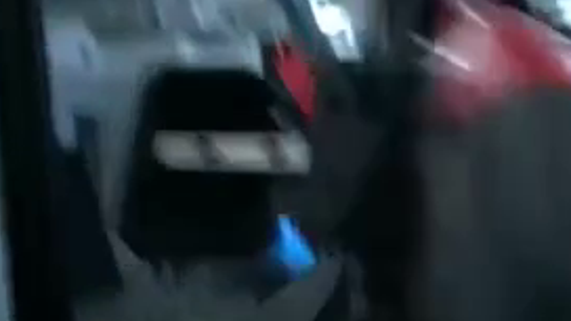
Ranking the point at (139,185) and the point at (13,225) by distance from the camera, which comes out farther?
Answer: The point at (13,225).
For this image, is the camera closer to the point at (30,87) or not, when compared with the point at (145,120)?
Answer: No.
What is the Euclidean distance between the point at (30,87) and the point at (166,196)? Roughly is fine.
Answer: 41 cm.
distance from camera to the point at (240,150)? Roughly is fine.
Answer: 23 cm.
